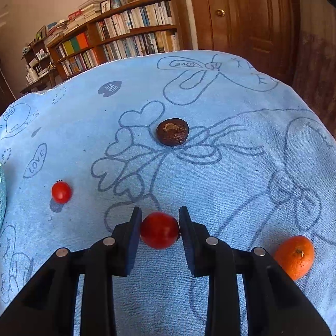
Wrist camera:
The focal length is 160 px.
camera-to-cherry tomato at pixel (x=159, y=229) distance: 99 mm
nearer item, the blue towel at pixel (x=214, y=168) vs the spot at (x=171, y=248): The spot at (x=171, y=248)
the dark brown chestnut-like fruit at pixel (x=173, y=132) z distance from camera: 180 mm
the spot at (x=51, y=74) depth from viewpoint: 1342 mm
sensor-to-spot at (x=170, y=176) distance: 168 mm
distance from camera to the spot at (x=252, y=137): 183 mm
